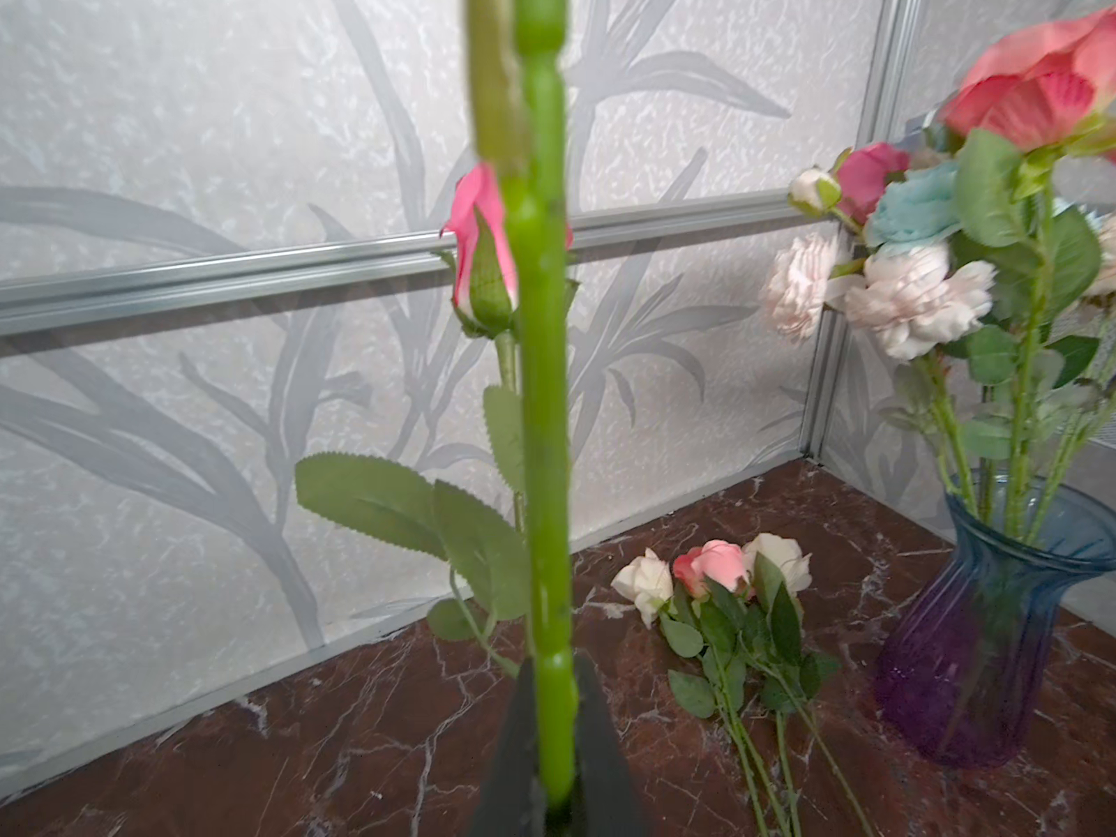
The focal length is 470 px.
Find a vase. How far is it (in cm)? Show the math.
Pixel: (961, 660)
Opposite edges: (911, 742), (1065, 487)
Span in pixels = √((1065 - 911)² + (742 - 487)²) = 298 px
Real span ≈ 23.3 cm
Depth = focal length × real span / span in pixels = 470 × 23.3 / 298 = 36.7 cm
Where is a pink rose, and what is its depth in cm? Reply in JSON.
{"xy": [714, 562], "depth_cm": 49.2}
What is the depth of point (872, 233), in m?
0.31
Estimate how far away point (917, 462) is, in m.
0.70
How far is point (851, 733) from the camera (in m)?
0.42
